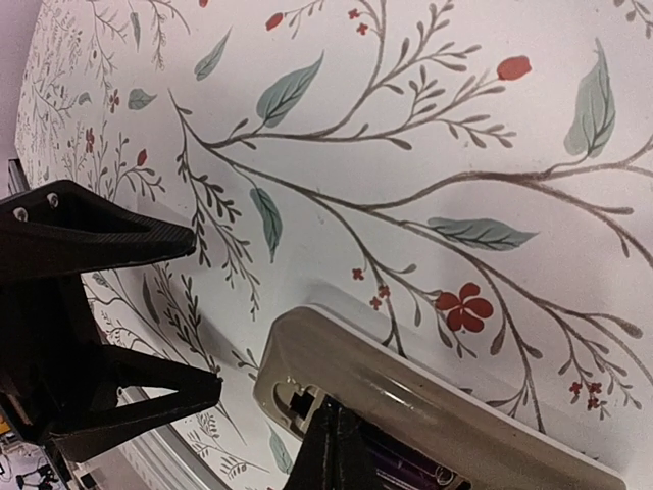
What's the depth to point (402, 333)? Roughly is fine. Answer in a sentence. Along the camera's viewing axis, point (402, 333) is 10 centimeters out.
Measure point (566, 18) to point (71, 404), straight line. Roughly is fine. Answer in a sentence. Point (566, 18) and point (71, 404) sit about 22 centimeters from each other.
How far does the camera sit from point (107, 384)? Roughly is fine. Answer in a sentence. In this image, the depth of point (107, 384) is roughly 13 centimeters.
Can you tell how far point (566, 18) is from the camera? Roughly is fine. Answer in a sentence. From where the picture was taken, point (566, 18) is about 6 centimeters away.
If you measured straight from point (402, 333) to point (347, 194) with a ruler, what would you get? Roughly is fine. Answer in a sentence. Between point (402, 333) and point (347, 194), the distance is 5 centimeters.
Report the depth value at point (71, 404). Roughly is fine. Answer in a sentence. The camera sees point (71, 404) at a depth of 11 centimeters.
